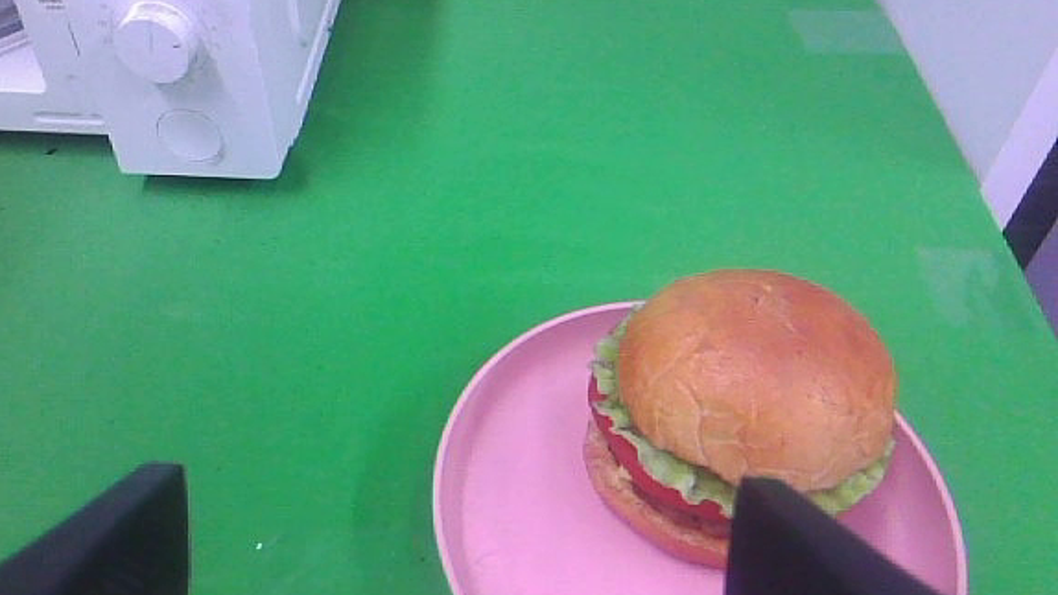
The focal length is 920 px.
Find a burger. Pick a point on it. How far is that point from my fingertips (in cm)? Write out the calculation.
Where the fingertips would meet: pixel (470, 535), depth ≈ 12.0 cm
Burger: pixel (745, 373), depth ≈ 35.1 cm
Ahead = object depth - fingertip depth = 35.1 - 12.0 = 23.1 cm
Right of the fingertips ≈ 10.5 cm
Down from the fingertips ≈ -0.2 cm
Total distance = √(ahead² + right² + down²) = √(23.1² + 10.5² + (-0.2)²) = 25.4 cm
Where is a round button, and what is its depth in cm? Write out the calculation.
Position in the image: (187, 133)
Edges: (159, 135), (222, 135)
Size in the image = 222 - 159 = 63 px
Actual size ≈ 3.4 cm
Distance from the camera = focal length · actual size / size in the image = 920 · 3.4 / 63 = 49.7 cm
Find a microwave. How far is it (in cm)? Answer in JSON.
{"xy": [155, 19], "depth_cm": 43.7}
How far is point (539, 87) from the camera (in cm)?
61.6
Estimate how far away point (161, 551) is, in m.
0.102
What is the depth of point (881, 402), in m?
0.359
